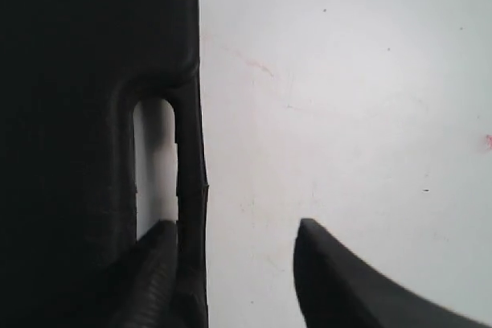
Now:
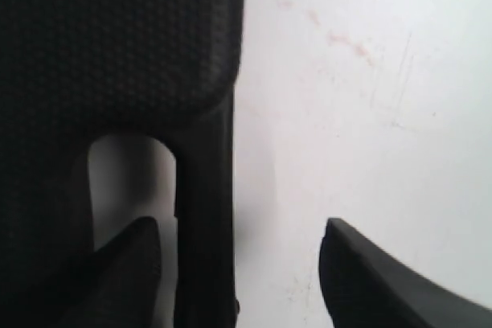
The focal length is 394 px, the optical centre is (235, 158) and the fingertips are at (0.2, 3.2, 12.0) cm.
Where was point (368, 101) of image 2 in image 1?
[273, 94]
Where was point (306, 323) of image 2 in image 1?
[254, 227]
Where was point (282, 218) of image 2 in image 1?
[232, 160]
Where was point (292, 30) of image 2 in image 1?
[228, 60]
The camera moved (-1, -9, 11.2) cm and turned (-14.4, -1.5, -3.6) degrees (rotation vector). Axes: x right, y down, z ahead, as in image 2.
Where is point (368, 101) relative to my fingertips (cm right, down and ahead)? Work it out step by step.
In image 1: (273, 94)
Lens distortion: small
Corrected for the turn = (273, 94) rotated by (14.4, 1.5, 3.6) degrees = (294, -12)
Parallax in y = -12 − 101 = -113 px
Pixels from centre = -12 − 158 = -170 px
Depth = (focal length × move down − pixels from centre × move ahead) ÷ parallax = (394 × (-9) − (-170) × 11.2) ÷ (-113) = (-3546 − (-1904)) ÷ (-113) = -1642 ÷ (-113) = 14.5 cm
Right of the camera = (x − centre x) × depth ÷ focal length = (368 − 235) × 14.5 ÷ 394 = 4.9 cm
Down from the camera = (y − centre y) × depth ÷ focal length = (101 − 158) × 14.5 ÷ 394 = -2.1 cm
Offset = (right, down, depth) − fingertips = (4.9, -2.1, 14.5) − (0.2, 3.2, 12.0) = (4.7, -5.3, 2.5) cm
Between the fingers? no
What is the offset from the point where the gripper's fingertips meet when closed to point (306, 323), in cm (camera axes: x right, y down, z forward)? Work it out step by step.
In image 1: (254, 227)
Lens distortion: small
Corrected for the turn = (254, 227) rotated by (14.4, 1.5, 3.6) degrees = (263, 129)
Parallax in y = 129 − 323 = -194 px
Pixels from centre = 129 − 158 = -29 px
Depth = (focal length × move down − pixels from centre × move ahead) ÷ parallax = (394 × (-9) − (-29) × 11.2) ÷ (-194) = (-3546 − (-324.8)) ÷ (-194) = -3221.2 ÷ (-194) = 16.6 cm
Right of the camera = (x − centre x) × depth ÷ focal length = (306 − 235) × 16.6 ÷ 394 = 3.0 cm
Down from the camera = (y − centre y) × depth ÷ focal length = (323 − 158) × 16.6 ÷ 394 = 7.0 cm
Offset = (right, down, depth) − fingertips = (3.0, 7.0, 16.6) − (0.2, 3.2, 12.0) = (2.8, 3.8, 4.6) cm
Between the fingers? no
